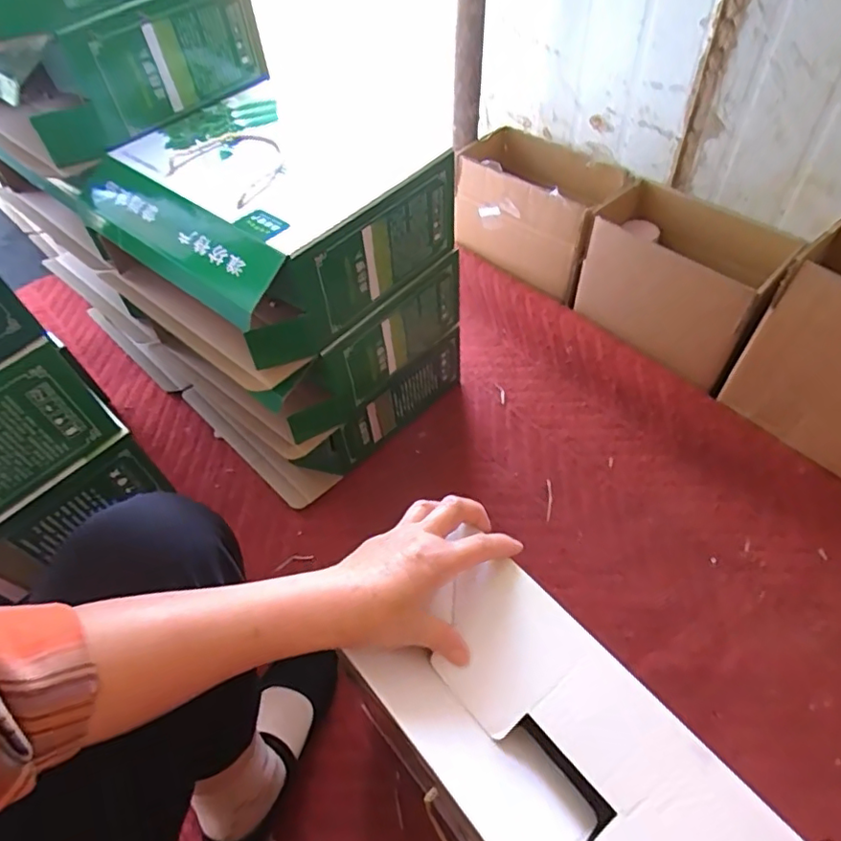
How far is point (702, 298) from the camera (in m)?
0.83
